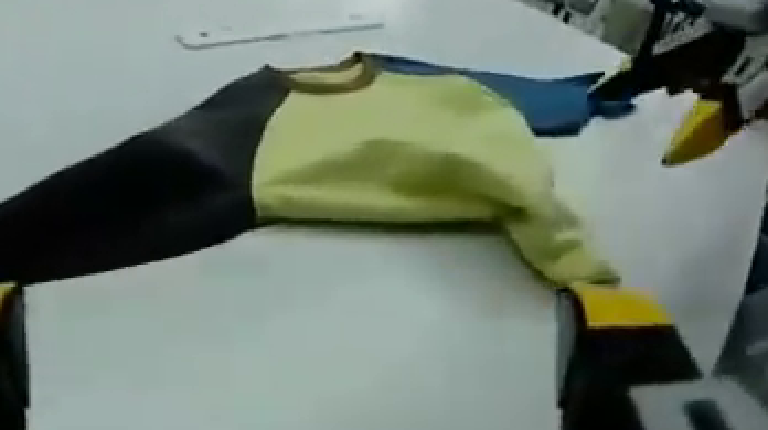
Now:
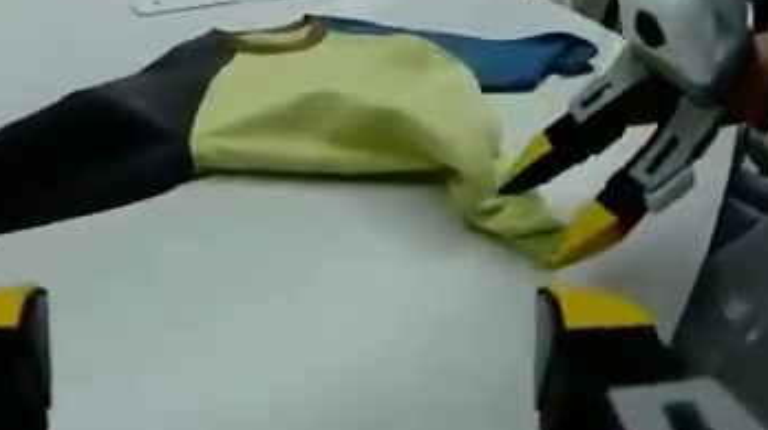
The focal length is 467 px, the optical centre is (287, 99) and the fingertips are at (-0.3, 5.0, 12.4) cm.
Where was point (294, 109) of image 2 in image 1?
[356, 156]
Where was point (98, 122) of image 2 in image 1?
[158, 167]
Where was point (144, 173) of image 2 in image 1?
[205, 221]
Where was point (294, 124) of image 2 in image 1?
[357, 172]
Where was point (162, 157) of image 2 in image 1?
[223, 205]
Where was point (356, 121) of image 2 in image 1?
[419, 169]
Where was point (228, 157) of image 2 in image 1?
[291, 206]
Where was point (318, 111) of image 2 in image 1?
[381, 158]
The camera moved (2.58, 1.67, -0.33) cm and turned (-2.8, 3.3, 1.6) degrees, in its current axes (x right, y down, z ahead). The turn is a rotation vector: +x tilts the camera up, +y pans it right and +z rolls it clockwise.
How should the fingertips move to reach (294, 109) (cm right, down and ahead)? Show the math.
Same point in image 1: (356, 156)
Lens distortion: small
Without the rotation = (356, 156) rotated by (2.8, -3.3, -1.6) degrees = (330, 131)
Disparity in x = 330 - 294 = 36 px
Pixels from centre = 330 - 287 = 43 px
Depth = (focal length * move right - pixels from centre * move ahead) / disparity = (467 * 2.58 - 43 * (-0.33)) / 36 = (1204.86 - (-14.19)) / 36 = 1219.05 / 36 = 33.9 cm
Right of the camera = (x - centre x) * depth / focal length = (294 - 287) * 33.9 / 467 = 0.5 cm
Down from the camera = (y - centre y) * depth / focal length = (109 - 99) * 33.9 / 467 = 0.7 cm
Offset = (right, down, depth) - fingertips = (0.5, 0.7, 33.9) - (-0.3, 5.0, 12.4) = (0.8, -4.3, 21.5) cm
Between the fingers? no
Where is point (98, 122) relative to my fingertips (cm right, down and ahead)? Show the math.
Same point in image 1: (158, 167)
Lens distortion: too large to triangulate
Estimated depth ≈ 28.4 cm
Right of the camera ≈ -12.2 cm
Down from the camera ≈ 1.5 cm
Offset = (right, down, depth) - fingertips = (-12.2, 1.5, 28.4) - (-0.3, 5.0, 12.4) = (-11.9, -3.5, 16.0) cm
Between the fingers? no
